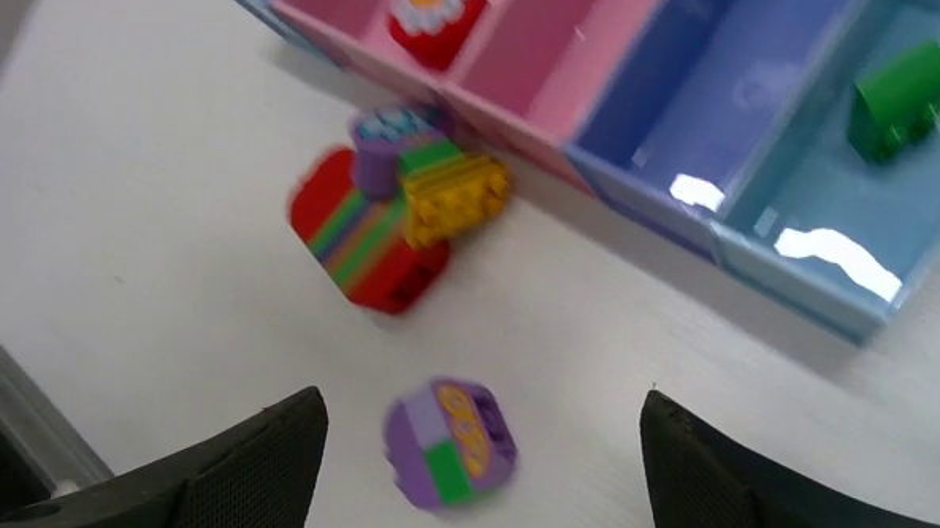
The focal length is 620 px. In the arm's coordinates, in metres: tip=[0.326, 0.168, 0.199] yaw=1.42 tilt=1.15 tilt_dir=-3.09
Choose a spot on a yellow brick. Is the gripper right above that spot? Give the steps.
Yellow brick: at (457, 198)
Spot straight below the gripper: (645, 441)
Offset right in the image ~ -0.084 m
Offset up in the image ~ 0.125 m
Image right, in the arm's axes = (cos(yaw), sin(yaw)) = (cos(1.42), sin(1.42)) = (0.150, 0.989)
Image up, in the arm's axes = (-sin(yaw), cos(yaw)) = (-0.989, 0.150)
Move = offset right * image right + offset up * image up = -0.084 * (0.150, 0.989) + 0.125 * (-0.989, 0.150) = (-0.136, -0.064) m
Goal = tip + move = (0.326, 0.168) + (-0.136, -0.064) = (0.190, 0.104) m
Distance to move = sqrt((-0.136)**2 + (-0.064)**2) = 0.150 m
Lined up (within 0.02 m)? 0.150 >= 0.02, so no
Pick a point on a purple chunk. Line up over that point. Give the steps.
Purple chunk: at (452, 446)
Spot straight below the gripper: (645, 441)
Offset right in the image ~ -0.093 m
Offset up in the image ~ -0.003 m
Image right, in the arm's axes = (cos(yaw), sin(yaw)) = (cos(1.42), sin(1.42)) = (0.150, 0.989)
Image up, in the arm's axes = (-sin(yaw), cos(yaw)) = (-0.989, 0.150)
Move = offset right * image right + offset up * image up = -0.093 * (0.150, 0.989) + (-0.003) * (-0.989, 0.150) = (-0.011, -0.092) m
Goal = tip + move = (0.326, 0.168) + (-0.011, -0.092) = (0.315, 0.076) m
Distance to move = sqrt((-0.011)**2 + (-0.092)**2) = 0.093 m
Lined up before moving (within 0.02 m)? 0.093 >= 0.02, so no
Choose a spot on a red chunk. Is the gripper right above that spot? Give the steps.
Red chunk: at (357, 238)
Spot straight below the gripper: (645, 441)
Offset right in the image ~ -0.159 m
Offset up in the image ~ 0.119 m
Image right, in the arm's axes = (cos(yaw), sin(yaw)) = (cos(1.42), sin(1.42)) = (0.150, 0.989)
Image up, in the arm's axes = (-sin(yaw), cos(yaw)) = (-0.989, 0.150)
Move = offset right * image right + offset up * image up = -0.159 * (0.150, 0.989) + 0.119 * (-0.989, 0.150) = (-0.142, -0.139) m
Goal = tip + move = (0.326, 0.168) + (-0.142, -0.139) = (0.184, 0.029) m
Distance to move = sqrt((-0.142)**2 + (-0.139)**2) = 0.199 m
Lined up (within 0.02 m)? 0.199 >= 0.02, so no
